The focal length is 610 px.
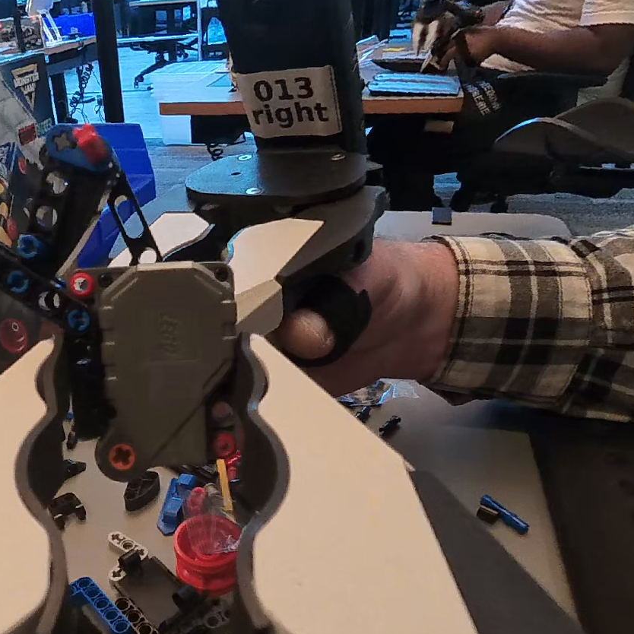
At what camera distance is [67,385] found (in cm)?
12.0

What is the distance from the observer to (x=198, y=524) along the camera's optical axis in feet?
0.84

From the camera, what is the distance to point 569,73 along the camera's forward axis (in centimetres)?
187.0

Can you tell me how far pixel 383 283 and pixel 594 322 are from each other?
0.11 m

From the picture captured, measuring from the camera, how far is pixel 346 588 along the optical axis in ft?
0.24

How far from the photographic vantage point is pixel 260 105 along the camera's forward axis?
0.27m

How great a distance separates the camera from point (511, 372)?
33.2 cm

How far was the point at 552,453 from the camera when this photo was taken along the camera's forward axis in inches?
13.43

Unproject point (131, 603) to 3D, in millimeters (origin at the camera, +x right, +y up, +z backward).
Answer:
(-77, -121, -233)

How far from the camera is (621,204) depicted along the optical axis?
2.87 m

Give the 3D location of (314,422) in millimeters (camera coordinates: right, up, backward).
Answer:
(-2, -18, -105)

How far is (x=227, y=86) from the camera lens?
6.127 ft

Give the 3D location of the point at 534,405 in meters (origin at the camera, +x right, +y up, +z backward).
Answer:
(0.105, -0.050, -0.356)
